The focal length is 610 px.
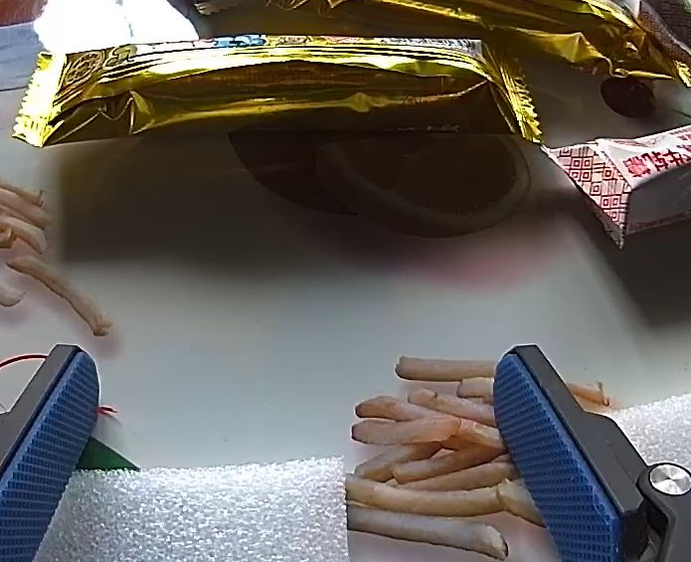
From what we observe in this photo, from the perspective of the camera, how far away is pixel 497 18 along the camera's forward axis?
0.164 metres

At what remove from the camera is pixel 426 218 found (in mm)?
146

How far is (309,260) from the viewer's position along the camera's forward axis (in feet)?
0.454

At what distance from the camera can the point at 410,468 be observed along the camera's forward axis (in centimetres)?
11.7

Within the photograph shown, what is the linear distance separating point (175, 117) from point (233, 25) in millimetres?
54

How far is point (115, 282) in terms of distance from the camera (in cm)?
13.2

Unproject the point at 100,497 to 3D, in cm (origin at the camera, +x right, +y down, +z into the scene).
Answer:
(-4.4, 4.2, 10.4)

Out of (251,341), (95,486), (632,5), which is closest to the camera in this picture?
(95,486)

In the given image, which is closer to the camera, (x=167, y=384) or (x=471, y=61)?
(x=167, y=384)

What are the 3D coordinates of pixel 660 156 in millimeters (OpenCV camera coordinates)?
(79, -28, 136)

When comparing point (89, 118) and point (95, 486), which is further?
point (89, 118)

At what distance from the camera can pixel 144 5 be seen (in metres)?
0.181

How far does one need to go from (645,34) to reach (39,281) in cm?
17.6

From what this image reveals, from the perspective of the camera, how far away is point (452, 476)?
116 mm

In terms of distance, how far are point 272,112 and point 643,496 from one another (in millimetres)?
112

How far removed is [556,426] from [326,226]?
0.073 metres

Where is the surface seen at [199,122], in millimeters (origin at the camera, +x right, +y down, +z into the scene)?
(-35, -37, 139)

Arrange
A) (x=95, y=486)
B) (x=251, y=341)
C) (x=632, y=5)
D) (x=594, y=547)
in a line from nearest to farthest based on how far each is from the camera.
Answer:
(x=594, y=547)
(x=95, y=486)
(x=251, y=341)
(x=632, y=5)

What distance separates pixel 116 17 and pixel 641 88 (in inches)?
6.87

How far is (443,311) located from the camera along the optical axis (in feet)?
0.441

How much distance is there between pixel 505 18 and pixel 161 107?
102 millimetres

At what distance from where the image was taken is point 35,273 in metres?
0.131

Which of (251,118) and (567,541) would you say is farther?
(251,118)
